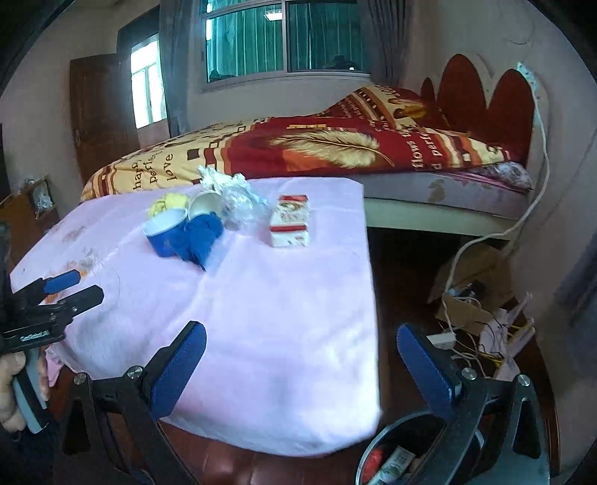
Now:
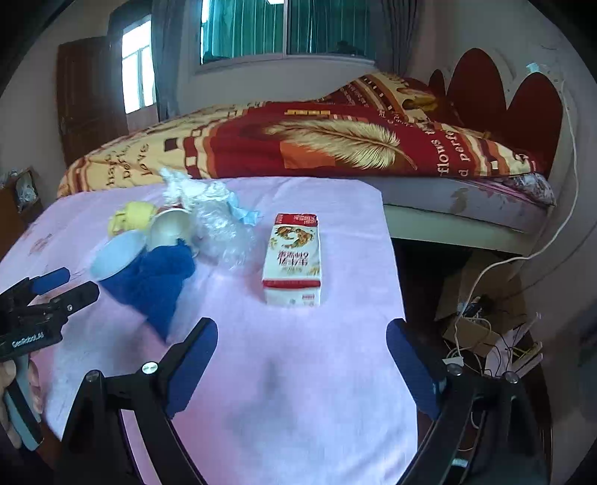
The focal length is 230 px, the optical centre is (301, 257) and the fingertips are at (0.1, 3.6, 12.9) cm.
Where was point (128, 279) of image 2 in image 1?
[175, 234]
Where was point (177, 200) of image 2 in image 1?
[211, 187]
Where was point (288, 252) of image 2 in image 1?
[287, 214]
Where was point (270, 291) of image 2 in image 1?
[274, 234]
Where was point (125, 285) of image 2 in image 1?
[172, 238]
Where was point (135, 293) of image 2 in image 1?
[181, 241]
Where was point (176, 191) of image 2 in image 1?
[210, 180]
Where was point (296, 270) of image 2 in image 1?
[291, 221]
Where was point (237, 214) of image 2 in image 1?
[252, 197]
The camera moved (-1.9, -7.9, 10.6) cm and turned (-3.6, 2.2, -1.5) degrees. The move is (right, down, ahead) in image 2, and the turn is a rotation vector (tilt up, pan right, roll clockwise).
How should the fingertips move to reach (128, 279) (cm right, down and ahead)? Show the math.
In image 1: (175, 234)
Lens distortion: too large to triangulate
Depth by eye: about 17.8 cm
Right of the camera: about -17.0 cm
Down from the camera: about 2.2 cm
Offset = (right, down, depth) - fingertips = (-17.0, 2.2, 17.8) - (0.1, 3.6, 12.9) = (-17.1, -1.4, 4.9) cm
Between the fingers? no
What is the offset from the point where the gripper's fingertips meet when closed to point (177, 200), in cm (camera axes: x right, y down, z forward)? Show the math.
In image 1: (211, 187)
Lens distortion: too large to triangulate
Depth by eye: about 23.1 cm
Right of the camera: about -14.3 cm
Down from the camera: about -6.5 cm
Offset = (right, down, depth) - fingertips = (-14.3, -6.5, 23.1) - (0.1, 3.6, 12.9) = (-14.4, -10.1, 10.2) cm
Between the fingers? no
